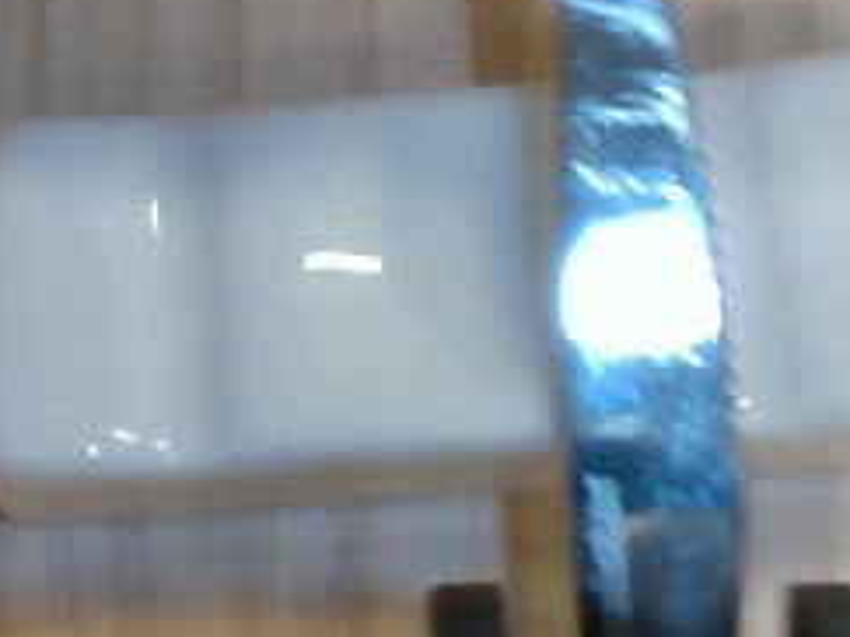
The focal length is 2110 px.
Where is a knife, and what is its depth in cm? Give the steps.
Location: (638, 288)
Endpoints: (567, 412), (727, 400)
Apparent size = sqrt((727 - 567)^2 + (412 - 400)^2) = 160 px
Real size ≈ 1.5 cm
Distance from the camera = focal length * real size / apparent size = 2110 * 1.5 / 160 = 19.8 cm
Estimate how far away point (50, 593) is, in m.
0.243
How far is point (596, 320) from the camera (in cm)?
20.8
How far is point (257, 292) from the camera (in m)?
0.230
